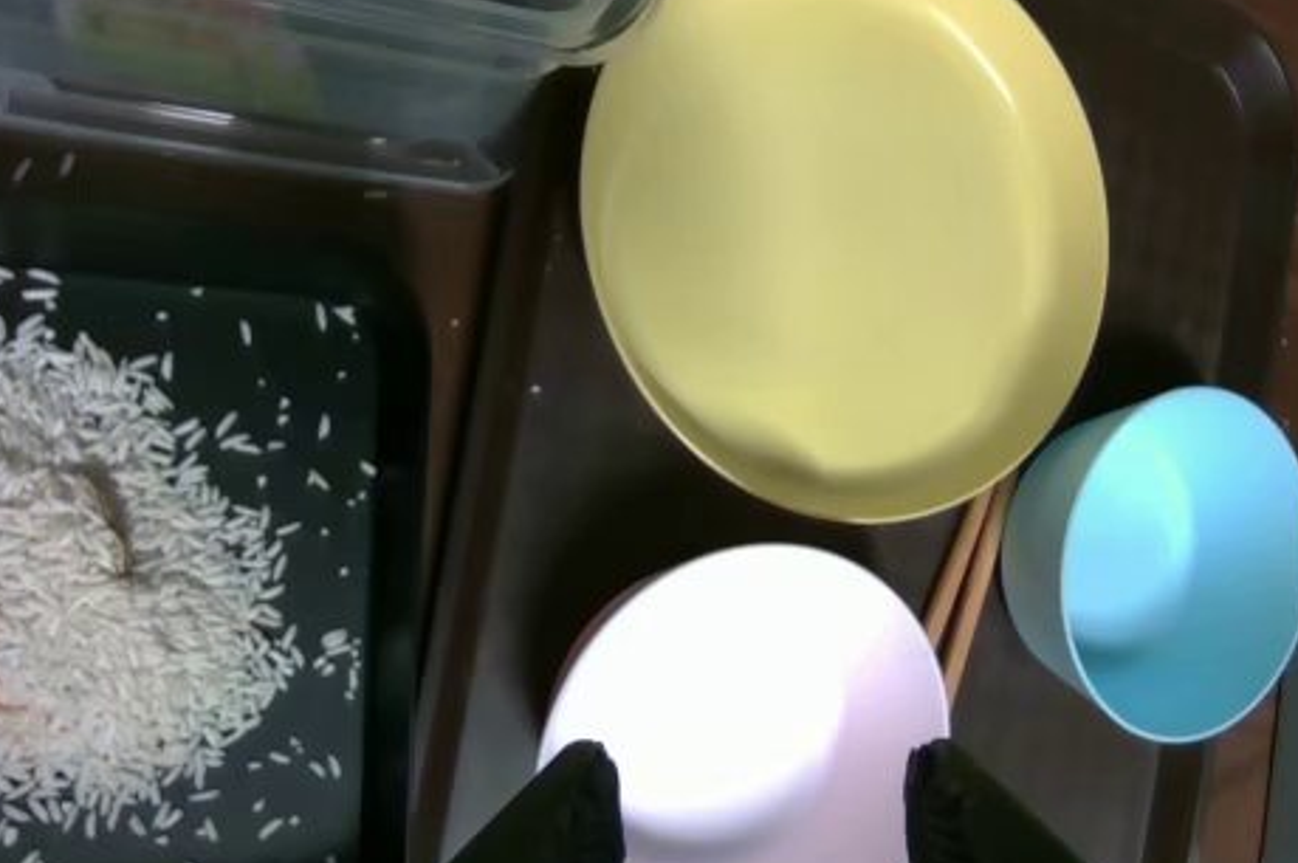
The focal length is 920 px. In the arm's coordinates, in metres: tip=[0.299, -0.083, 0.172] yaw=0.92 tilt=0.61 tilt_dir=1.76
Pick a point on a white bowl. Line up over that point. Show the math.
White bowl: at (751, 683)
Where the gripper would land: (481, 573)
Gap right in the picture ≈ 0.082 m
Gap up in the picture ≈ -0.039 m
Picture right, in the arm's axes = (cos(yaw), sin(yaw)) = (cos(0.92), sin(0.92)) = (0.606, 0.796)
Picture up, in the arm's axes = (-sin(yaw), cos(yaw)) = (-0.796, 0.606)
Move = gap right × picture right + gap up × picture up = 0.082 × (0.606, 0.796) + (-0.039) × (-0.796, 0.606) = (0.081, 0.042) m
Target = tip + move = (0.299, -0.083) + (0.081, 0.042) = (0.380, -0.041) m
Length of the move = √(0.081² + 0.042²) = 0.091 m
Lined up before the move (within 0.02 m)? 0.091 ≥ 0.02, so no
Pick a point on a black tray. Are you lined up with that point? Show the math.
Black tray: at (131, 260)
Where the gripper would land: (481, 573)
Gap right in the picture ≈ -0.084 m
Gap up in the picture ≈ 0.078 m
Picture right, in the arm's axes = (cos(yaw), sin(yaw)) = (cos(0.92), sin(0.92)) = (0.606, 0.796)
Picture up, in the arm's axes = (-sin(yaw), cos(yaw)) = (-0.796, 0.606)
Move = gap right × picture right + gap up × picture up = -0.084 × (0.606, 0.796) + 0.078 × (-0.796, 0.606) = (-0.113, -0.020) m
Target = tip + move = (0.299, -0.083) + (-0.113, -0.020) = (0.186, -0.103) m
Length of the move = √((-0.113)² + (-0.020)²) = 0.115 m
Lined up (within 0.02 m)? 0.115 ≥ 0.02, so no
